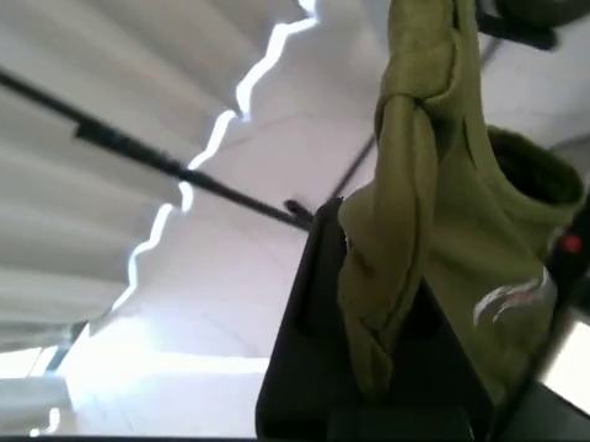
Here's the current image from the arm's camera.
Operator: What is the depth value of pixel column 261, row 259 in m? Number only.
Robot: 1.30
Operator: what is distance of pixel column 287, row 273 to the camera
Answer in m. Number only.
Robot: 1.23
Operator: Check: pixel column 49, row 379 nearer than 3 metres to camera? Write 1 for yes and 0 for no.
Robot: 1
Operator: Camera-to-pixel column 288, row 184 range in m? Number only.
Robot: 1.32
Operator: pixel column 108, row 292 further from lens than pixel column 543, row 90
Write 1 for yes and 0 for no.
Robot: 1
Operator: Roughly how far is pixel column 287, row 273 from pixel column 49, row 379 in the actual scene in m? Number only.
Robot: 1.10
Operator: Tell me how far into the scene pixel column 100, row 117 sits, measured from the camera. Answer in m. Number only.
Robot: 1.24
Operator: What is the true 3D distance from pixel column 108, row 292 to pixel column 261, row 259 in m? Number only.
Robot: 0.68
